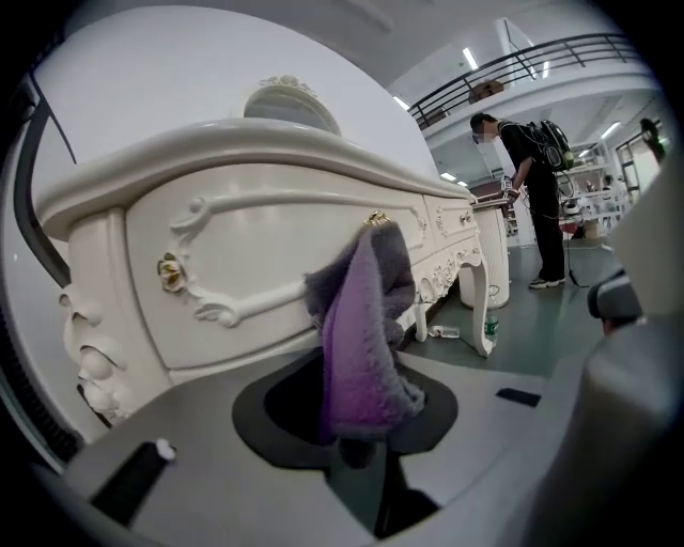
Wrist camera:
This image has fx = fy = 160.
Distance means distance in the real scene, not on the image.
distance between the spot at pixel <364, 191> and the spot at pixel <207, 266> ... 16.0 centimetres
distance between the spot at pixel <340, 253> and the spot at pixel <450, 306> ... 136.7 centimetres
distance between the spot at pixel <248, 184> and the spot at pixel <265, 239> ... 3.8 centimetres
the spot at pixel <207, 266> depth estimate ... 7.4 centimetres
